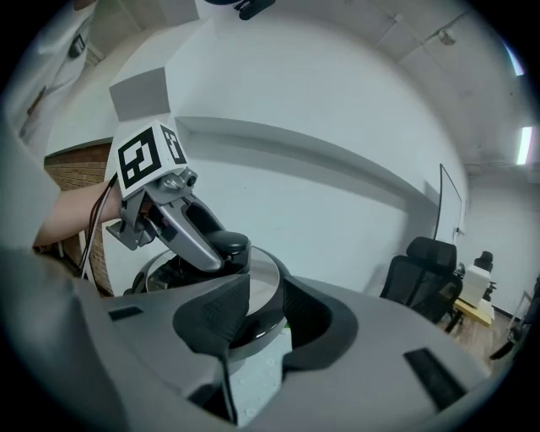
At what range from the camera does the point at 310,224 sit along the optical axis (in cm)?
68.1

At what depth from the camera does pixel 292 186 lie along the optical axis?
2.131 feet

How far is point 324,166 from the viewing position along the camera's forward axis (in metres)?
0.659

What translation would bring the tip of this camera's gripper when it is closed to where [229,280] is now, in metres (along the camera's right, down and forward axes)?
(-0.025, 0.002, -0.012)

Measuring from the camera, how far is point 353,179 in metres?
0.689

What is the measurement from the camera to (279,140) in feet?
1.893

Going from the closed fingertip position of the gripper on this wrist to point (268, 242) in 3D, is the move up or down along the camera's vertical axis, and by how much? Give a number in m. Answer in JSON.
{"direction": "down", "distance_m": 0.104}

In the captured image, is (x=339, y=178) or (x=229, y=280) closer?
(x=229, y=280)

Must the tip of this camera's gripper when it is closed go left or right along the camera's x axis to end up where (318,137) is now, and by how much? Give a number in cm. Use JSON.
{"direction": "right", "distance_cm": 21.6}

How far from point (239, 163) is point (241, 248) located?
555 millimetres

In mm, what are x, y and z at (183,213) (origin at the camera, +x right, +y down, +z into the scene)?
(-104, 0, 138)

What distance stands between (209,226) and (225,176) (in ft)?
1.551

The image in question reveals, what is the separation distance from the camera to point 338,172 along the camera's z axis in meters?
0.673

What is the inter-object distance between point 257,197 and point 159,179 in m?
0.525

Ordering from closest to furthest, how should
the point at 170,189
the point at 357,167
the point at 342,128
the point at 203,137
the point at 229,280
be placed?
the point at 229,280 < the point at 170,189 < the point at 342,128 < the point at 203,137 < the point at 357,167

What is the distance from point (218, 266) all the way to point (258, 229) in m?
0.518

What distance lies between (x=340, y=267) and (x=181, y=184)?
3.014 ft

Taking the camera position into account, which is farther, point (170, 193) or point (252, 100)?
point (252, 100)

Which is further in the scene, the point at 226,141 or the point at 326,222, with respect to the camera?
the point at 326,222

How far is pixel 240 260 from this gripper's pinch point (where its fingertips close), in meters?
0.058

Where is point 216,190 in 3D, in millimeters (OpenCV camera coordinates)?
(-267, -114, 608)

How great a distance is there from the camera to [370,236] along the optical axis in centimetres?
74.7

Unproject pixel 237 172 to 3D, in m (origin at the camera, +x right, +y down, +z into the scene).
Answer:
(-0.160, -0.203, 0.612)

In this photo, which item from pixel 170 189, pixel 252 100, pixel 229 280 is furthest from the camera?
pixel 252 100

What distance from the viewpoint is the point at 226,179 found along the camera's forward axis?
609mm

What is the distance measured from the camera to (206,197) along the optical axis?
605mm

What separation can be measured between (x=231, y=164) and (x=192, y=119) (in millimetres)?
278
